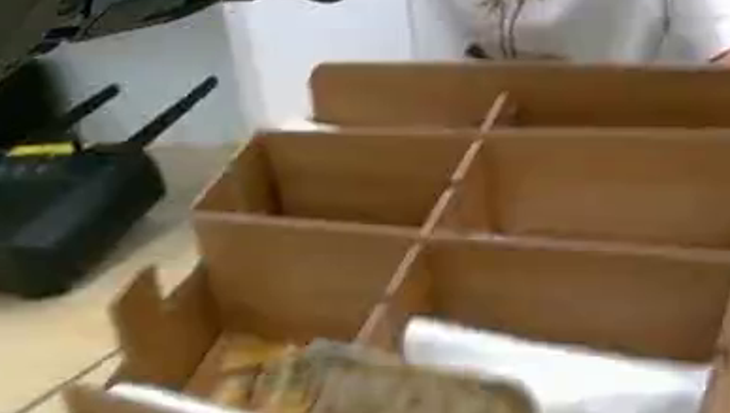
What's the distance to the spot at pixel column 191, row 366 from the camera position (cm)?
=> Depth: 30.9 centimeters.
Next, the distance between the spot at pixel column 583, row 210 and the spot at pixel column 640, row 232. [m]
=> Around 0.020 meters, point to point.
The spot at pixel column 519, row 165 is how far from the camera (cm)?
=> Maybe 27.7 centimeters.
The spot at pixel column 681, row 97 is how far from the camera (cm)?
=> It's 26.0 centimeters away.
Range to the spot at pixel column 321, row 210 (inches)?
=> 13.0 inches or so.
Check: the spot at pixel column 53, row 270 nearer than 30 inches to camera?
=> yes
